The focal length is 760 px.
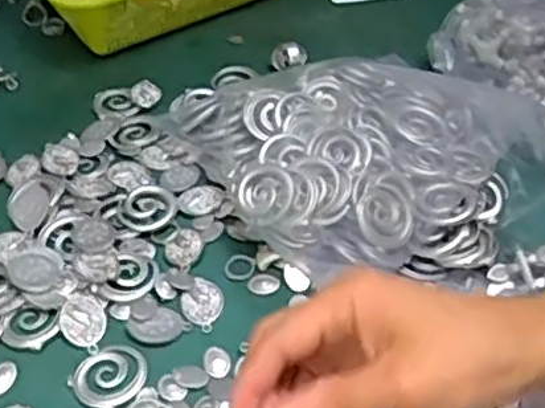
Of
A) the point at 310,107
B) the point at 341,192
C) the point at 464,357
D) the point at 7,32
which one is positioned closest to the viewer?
the point at 464,357

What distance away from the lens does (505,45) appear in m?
0.554

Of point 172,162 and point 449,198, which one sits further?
point 172,162

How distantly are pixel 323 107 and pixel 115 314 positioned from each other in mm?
203

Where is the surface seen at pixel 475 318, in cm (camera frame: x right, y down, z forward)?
(7.8, 4.4, 29.9)

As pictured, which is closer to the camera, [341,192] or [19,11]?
[341,192]

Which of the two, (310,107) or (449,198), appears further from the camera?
(310,107)

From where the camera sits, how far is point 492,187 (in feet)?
1.601

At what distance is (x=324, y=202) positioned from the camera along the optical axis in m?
0.464

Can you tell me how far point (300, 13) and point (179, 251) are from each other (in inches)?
12.08

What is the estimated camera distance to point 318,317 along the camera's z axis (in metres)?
0.307

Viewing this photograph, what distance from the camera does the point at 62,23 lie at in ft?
2.243

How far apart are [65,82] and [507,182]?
36.6cm

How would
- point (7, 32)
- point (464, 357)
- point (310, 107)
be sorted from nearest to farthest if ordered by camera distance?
point (464, 357) → point (310, 107) → point (7, 32)

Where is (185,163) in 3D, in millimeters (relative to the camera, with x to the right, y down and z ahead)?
(-62, -29, 546)

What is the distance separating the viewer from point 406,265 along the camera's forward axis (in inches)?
18.15

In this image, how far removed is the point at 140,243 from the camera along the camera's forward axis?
0.496 metres

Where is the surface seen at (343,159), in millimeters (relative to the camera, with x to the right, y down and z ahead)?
(45, -28, 480)

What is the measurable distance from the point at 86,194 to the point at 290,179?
153 mm

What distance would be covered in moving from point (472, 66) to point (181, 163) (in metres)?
0.228

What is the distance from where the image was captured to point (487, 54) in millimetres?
557

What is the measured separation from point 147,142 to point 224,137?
0.233 ft

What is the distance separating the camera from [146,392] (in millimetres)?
422
